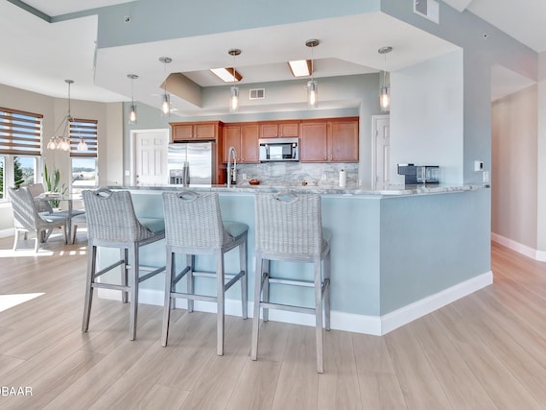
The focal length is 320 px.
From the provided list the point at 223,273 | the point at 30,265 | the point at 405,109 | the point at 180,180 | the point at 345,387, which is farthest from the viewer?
the point at 180,180

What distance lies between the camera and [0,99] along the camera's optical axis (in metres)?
5.45

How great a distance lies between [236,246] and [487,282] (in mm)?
2647

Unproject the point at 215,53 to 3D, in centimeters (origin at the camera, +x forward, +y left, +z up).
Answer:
(297, 54, 140)

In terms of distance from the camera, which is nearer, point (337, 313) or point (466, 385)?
point (466, 385)

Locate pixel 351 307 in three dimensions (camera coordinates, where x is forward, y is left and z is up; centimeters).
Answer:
(235, -57, -74)

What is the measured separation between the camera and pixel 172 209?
2.09 metres

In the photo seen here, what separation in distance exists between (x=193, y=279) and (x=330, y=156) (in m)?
3.97

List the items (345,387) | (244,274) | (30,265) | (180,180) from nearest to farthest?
1. (345,387)
2. (244,274)
3. (30,265)
4. (180,180)

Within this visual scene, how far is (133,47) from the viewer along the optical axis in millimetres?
2845

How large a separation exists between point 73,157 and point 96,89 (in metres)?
1.71

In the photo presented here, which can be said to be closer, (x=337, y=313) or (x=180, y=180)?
(x=337, y=313)

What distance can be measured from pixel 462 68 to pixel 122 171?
641 centimetres

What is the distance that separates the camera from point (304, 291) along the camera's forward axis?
7.99ft

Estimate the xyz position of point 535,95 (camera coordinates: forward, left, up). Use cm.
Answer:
(412, -325, 136)

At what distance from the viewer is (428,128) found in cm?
317

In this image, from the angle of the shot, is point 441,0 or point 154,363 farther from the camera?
point 441,0

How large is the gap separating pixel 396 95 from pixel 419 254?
5.62 ft

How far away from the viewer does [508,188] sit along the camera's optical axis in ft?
15.8

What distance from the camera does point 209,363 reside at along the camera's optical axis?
75.6 inches

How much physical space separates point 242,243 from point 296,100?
382 centimetres

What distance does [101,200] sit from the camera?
7.19ft

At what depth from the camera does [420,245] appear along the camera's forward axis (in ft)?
8.48
